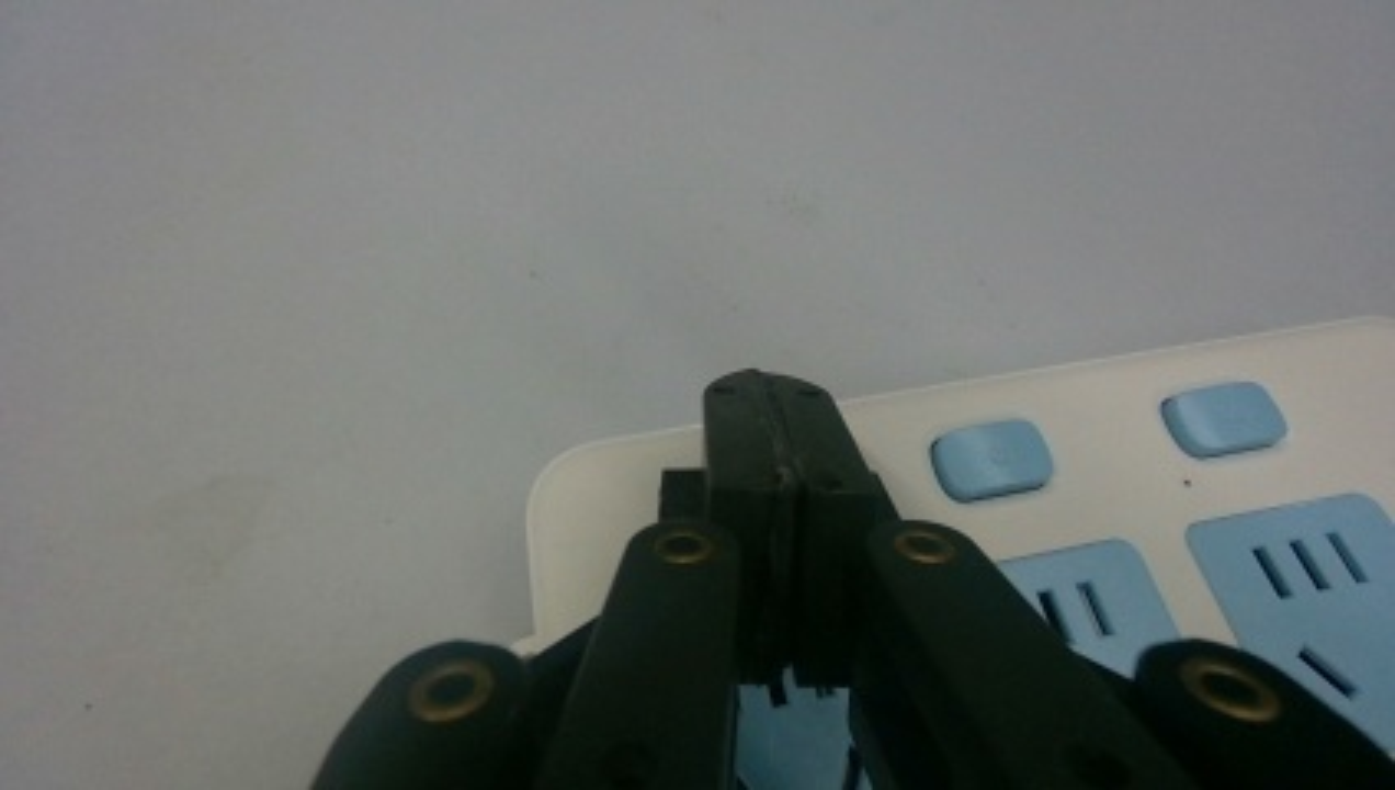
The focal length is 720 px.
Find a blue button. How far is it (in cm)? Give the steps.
Location: (991, 459)
Opposite edges: (934, 471), (1047, 449)
Size in pixels = sqrt((1047 - 934)^2 + (471 - 449)^2) = 115 px
True size ≈ 1.9 cm
Distance = focal length * true size / size in pixels = 720 * 1.9 / 115 = 11.9 cm
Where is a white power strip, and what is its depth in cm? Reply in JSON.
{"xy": [1130, 488], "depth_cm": 11.3}
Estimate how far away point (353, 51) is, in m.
0.202
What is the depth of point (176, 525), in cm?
13.6
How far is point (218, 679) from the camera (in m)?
0.123
